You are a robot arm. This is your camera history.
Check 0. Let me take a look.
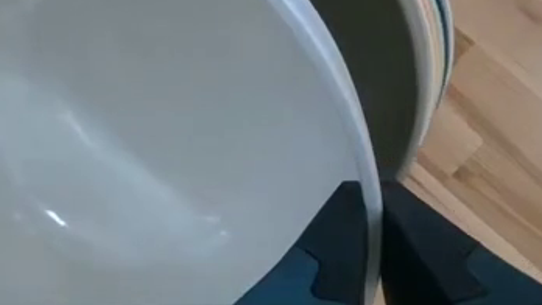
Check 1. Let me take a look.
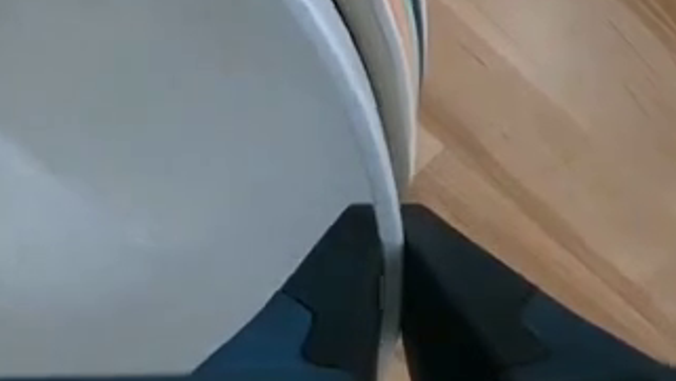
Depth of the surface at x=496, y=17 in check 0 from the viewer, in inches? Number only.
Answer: 11.6
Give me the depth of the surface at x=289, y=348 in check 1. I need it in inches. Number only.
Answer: 2.5
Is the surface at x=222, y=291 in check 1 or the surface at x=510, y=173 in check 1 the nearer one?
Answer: surface at x=222, y=291 in check 1
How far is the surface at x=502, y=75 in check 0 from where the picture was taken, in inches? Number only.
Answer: 12.0
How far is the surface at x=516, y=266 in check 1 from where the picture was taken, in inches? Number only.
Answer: 12.4
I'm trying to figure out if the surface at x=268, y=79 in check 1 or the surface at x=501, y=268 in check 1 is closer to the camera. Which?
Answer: surface at x=501, y=268 in check 1
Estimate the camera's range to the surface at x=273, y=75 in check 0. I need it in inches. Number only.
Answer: 4.7
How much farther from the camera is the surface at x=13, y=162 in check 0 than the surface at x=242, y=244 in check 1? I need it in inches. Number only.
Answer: 0.8
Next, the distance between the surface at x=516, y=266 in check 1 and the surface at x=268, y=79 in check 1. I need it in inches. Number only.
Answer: 8.8
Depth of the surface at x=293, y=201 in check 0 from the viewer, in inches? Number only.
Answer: 5.3
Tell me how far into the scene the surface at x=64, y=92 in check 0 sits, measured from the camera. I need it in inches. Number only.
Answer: 6.2
